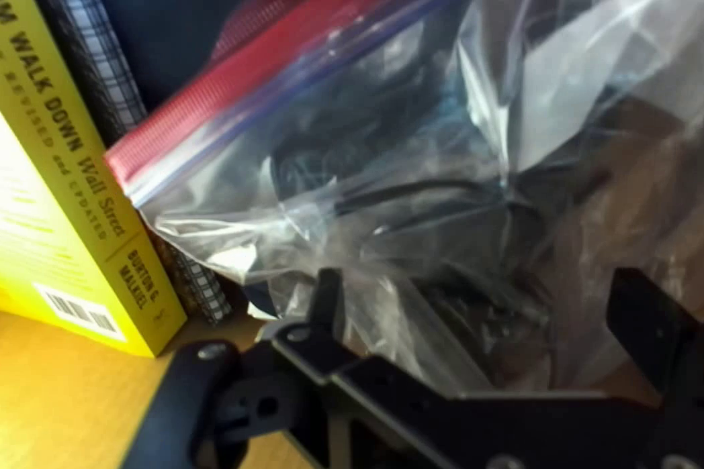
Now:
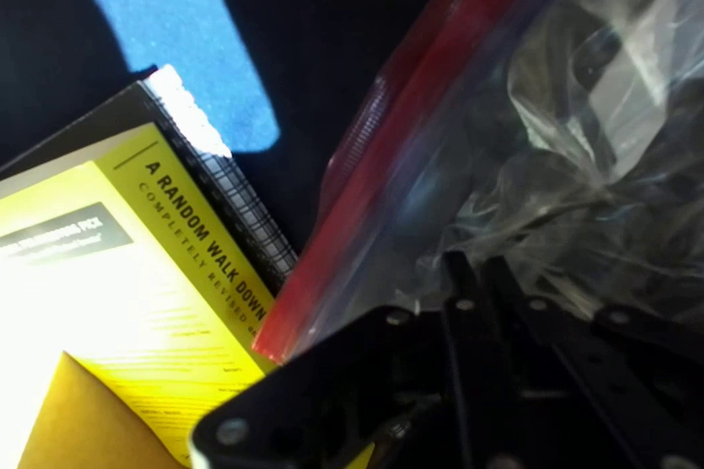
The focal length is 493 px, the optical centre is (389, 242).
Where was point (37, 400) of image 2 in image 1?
out of view
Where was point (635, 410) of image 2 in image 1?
on the gripper
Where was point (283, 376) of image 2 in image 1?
on the gripper
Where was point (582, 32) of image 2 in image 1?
out of view
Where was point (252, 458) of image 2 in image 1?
on the gripper
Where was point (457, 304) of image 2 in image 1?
on the gripper
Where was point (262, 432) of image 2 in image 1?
on the gripper
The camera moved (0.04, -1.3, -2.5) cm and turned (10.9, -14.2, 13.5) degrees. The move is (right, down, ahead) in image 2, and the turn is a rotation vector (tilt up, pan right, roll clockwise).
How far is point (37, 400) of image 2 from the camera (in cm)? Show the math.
Same point in image 1: out of view, so can't triangulate
Depth ≈ 32.9 cm
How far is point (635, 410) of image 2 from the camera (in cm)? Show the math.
Same point in image 1: it moves with the camera, so can't triangulate
Depth ≈ 8.3 cm
